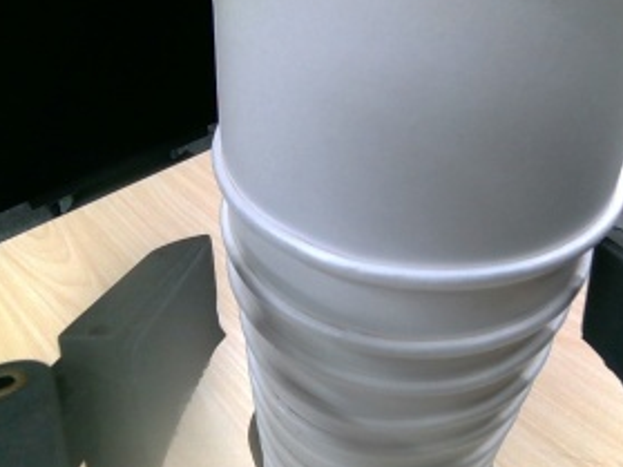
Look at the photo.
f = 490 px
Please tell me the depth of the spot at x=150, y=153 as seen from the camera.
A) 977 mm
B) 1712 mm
A)
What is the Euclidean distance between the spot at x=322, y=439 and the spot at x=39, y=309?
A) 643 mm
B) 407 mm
B)
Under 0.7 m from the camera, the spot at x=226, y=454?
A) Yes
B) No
A)
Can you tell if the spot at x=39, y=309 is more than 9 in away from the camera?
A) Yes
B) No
A)
